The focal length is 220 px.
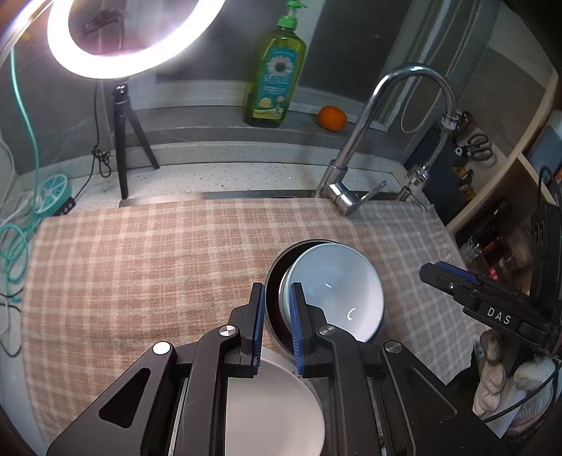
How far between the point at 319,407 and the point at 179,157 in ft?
1.613

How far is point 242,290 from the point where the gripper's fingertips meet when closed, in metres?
0.153

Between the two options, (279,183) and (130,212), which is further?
(279,183)

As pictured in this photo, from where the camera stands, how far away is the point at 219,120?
41.1 cm

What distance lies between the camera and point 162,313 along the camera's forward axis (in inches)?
8.89

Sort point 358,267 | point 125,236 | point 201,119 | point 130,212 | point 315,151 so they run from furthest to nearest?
point 315,151 → point 201,119 → point 130,212 → point 125,236 → point 358,267

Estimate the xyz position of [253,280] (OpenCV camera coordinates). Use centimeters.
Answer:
(-3.0, 6.6, 28.1)

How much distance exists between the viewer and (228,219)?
33.5 cm

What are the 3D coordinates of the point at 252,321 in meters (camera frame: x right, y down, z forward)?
(-0.010, 0.039, 0.087)

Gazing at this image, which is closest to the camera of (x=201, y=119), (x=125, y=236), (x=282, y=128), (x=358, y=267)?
(x=358, y=267)

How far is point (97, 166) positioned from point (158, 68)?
0.869ft

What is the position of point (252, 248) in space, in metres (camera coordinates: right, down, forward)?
(-0.035, 0.025, 0.312)

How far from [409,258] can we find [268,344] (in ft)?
1.086

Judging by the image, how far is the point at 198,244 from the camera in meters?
0.295

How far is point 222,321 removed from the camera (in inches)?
9.48

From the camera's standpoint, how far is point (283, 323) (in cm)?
19.2

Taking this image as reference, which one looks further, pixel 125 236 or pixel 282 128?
pixel 282 128

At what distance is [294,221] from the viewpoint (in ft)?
1.196

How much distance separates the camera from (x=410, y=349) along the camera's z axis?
27.1cm

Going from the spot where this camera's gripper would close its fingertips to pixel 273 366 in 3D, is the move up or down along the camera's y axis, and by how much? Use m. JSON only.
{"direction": "down", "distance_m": 0.096}

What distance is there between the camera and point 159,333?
0.212 m

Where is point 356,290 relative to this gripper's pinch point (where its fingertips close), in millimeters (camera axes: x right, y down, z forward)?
(90, 31, 93)

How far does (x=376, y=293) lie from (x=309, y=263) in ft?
0.277

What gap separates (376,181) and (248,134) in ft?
1.259

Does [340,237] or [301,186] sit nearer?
[340,237]

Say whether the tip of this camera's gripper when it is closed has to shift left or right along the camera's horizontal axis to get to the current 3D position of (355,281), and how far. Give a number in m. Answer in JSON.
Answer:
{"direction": "right", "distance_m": 0.089}

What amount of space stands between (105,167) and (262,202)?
0.349 m
